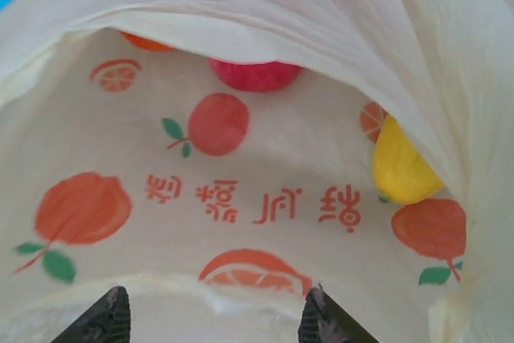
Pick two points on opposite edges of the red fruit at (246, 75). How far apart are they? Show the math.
True size: about 5.4 cm
Opposite edges: (216, 74), (295, 78)
Size in the image = sqrt((295 - 216)^2 + (78 - 74)^2) = 79 px
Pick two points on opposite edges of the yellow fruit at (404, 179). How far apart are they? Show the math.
True size: about 4.0 cm
Opposite edges: (376, 141), (420, 200)
Size in the image = sqrt((420 - 376)^2 + (200 - 141)^2) = 74 px
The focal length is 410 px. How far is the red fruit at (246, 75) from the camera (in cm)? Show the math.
Depth = focal length * true size / size in the image = 410 * 5.4 / 79 = 28.0 cm
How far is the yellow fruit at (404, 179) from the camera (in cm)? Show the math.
Depth = focal length * true size / size in the image = 410 * 4.0 / 74 = 22.2 cm
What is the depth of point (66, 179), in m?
0.315
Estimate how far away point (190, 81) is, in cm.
30.0
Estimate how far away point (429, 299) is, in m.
0.225
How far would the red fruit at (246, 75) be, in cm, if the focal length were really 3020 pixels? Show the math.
Depth = focal length * true size / size in the image = 3020 * 5.4 / 79 = 206.4 cm
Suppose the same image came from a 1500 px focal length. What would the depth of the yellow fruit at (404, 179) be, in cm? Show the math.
Depth = focal length * true size / size in the image = 1500 * 4.0 / 74 = 81.1 cm
